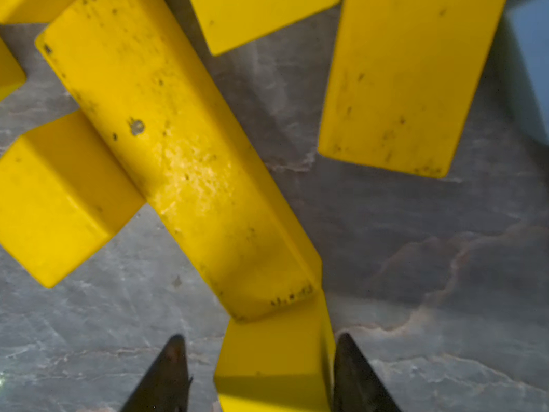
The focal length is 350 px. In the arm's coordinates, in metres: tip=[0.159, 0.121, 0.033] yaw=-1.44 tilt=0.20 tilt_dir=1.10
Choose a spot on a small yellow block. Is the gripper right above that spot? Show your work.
Small yellow block: at (274, 390)
Spot straight below the gripper: (258, 358)
Error right in the picture ≈ 0.005 m
Error up in the picture ≈ 0.000 m
Picture right, in the arm's axes = (cos(yaw), sin(yaw)) = (cos(-1.44), sin(-1.44)) = (0.130, -0.991)
Picture up, in the arm's axes = (-sin(yaw), cos(yaw)) = (0.991, 0.130)
Move = error right * picture right + error up * picture up = 0.005 * (0.130, -0.991) + 0.000 * (0.991, 0.130) = (0.001, -0.005) m
New position = tip + move = (0.159, 0.121) + (0.001, -0.005) = (0.160, 0.116) m
Distance to move = sqrt(0.001^2 + (-0.005)^2) = 0.005 m
Lined up (within 0.02 m)? 0.005 < 0.02, so yes
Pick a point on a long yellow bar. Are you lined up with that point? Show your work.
Long yellow bar: at (177, 148)
Spot straight below the gripper: (258, 358)
Error right in the picture ≈ -0.022 m
Error up in the picture ≈ 0.052 m
Picture right, in the arm's axes = (cos(yaw), sin(yaw)) = (cos(-1.44), sin(-1.44)) = (0.130, -0.991)
Picture up, in the arm's axes = (-sin(yaw), cos(yaw)) = (0.991, 0.130)
Move = error right * picture right + error up * picture up = -0.022 * (0.130, -0.991) + 0.052 * (0.991, 0.130) = (0.049, 0.029) m
New position = tip + move = (0.159, 0.121) + (0.049, 0.029) = (0.208, 0.150) m
Distance to move = sqrt(0.049^2 + 0.029^2) = 0.057 m
Lined up (within 0.02 m)? 0.057 >= 0.02, so no
